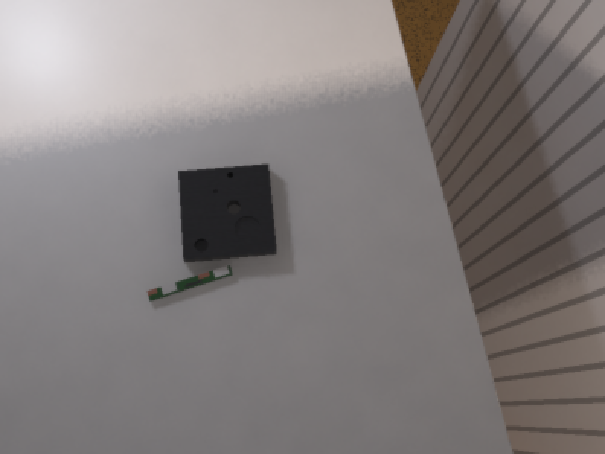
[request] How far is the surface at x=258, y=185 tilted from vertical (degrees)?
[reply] ~90 deg
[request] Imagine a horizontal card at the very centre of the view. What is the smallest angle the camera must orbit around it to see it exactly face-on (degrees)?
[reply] ~14 deg
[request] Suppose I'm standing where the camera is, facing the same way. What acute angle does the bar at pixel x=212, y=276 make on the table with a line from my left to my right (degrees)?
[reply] ~19 deg
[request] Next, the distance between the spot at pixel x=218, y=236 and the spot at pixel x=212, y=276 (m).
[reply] ~0.052 m
